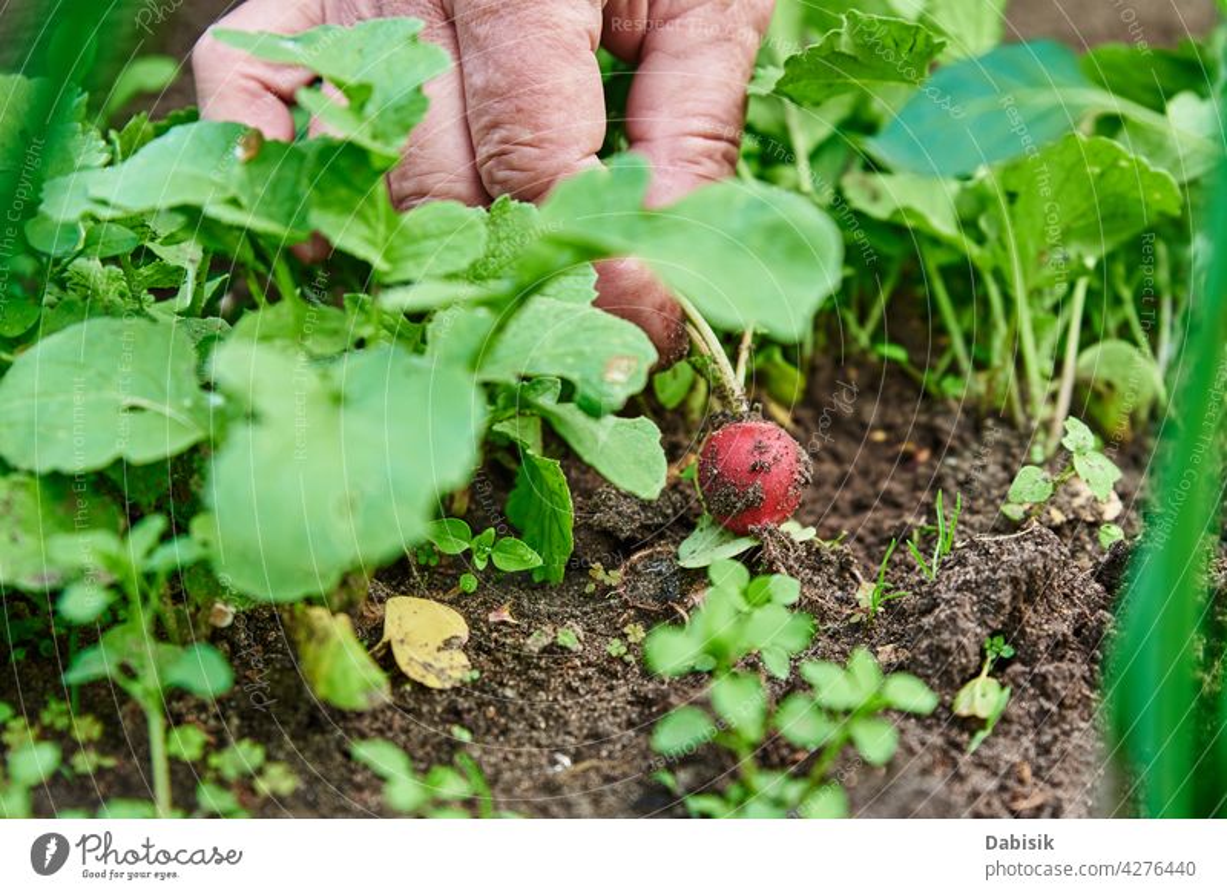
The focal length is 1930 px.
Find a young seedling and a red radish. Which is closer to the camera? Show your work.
Young seedling: pixel (135, 629), depth: about 31.0 cm
Red radish: pixel (752, 474), depth: about 35.0 cm
Comparison: 31.0 < 35.0
Closer: young seedling
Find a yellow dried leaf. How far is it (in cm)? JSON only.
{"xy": [427, 641], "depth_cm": 33.3}
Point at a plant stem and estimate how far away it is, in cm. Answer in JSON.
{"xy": [1069, 362], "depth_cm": 41.7}
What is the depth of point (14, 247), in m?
0.341
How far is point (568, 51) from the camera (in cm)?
35.5
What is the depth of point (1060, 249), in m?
0.416
